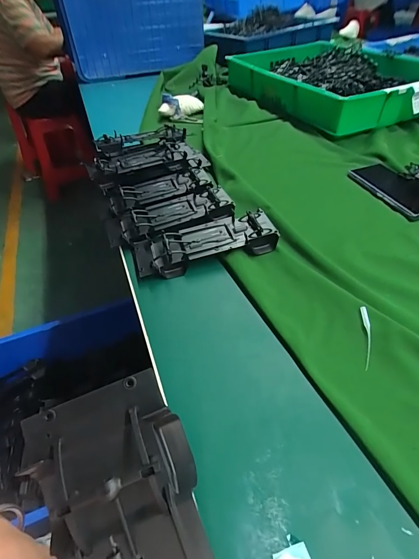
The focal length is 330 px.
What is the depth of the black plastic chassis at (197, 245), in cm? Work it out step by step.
Opposite edges: (136, 264), (276, 227)
True size ≈ 20.2 cm
Size in the image = √((276 − 136)² + (264 − 227)²) = 145 px
Distance from the camera = focal length × true size / size in the image = 330 × 20.2 / 145 = 46.0 cm
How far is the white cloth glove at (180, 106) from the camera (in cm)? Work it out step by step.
Opposite edges: (159, 106), (203, 108)
True size ≈ 11.6 cm
Size in the image = √((203 − 159)² + (108 − 106)²) = 44 px
Distance from the camera = focal length × true size / size in the image = 330 × 11.6 / 44 = 87.0 cm
